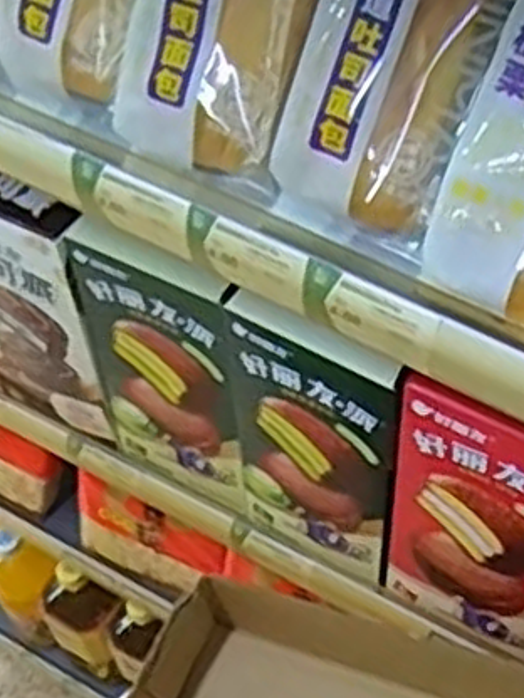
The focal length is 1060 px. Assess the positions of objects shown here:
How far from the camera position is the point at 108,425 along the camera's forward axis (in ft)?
2.575

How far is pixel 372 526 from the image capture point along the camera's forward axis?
0.674 metres

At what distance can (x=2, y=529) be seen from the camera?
44.03 inches

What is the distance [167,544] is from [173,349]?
0.348 meters

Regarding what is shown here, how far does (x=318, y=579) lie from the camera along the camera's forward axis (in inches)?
29.50

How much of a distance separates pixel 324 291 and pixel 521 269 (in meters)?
0.104

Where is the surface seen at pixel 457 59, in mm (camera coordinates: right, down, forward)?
(87, -129, 476)

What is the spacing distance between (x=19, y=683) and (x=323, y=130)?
3.609 feet

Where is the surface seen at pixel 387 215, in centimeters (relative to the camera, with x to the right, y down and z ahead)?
(5.9, -6.2, 49.6)

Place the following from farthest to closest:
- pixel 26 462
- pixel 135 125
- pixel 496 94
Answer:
pixel 26 462, pixel 135 125, pixel 496 94

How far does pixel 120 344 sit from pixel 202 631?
0.189 m

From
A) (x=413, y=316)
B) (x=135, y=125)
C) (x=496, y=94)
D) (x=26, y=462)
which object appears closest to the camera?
(x=496, y=94)

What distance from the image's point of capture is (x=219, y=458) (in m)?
0.731

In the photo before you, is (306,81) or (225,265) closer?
(306,81)

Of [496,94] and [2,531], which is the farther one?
[2,531]

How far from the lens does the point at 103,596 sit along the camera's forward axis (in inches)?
43.47

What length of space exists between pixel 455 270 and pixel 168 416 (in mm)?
317

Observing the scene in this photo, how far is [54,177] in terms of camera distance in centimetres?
59.4

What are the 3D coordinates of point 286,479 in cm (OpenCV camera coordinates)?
(1.6, 8.4, 68.0)

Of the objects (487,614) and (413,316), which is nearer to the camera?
(413,316)

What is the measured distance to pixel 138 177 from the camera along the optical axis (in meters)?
0.567

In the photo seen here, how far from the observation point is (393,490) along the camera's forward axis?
619mm

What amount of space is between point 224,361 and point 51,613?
1.988 feet
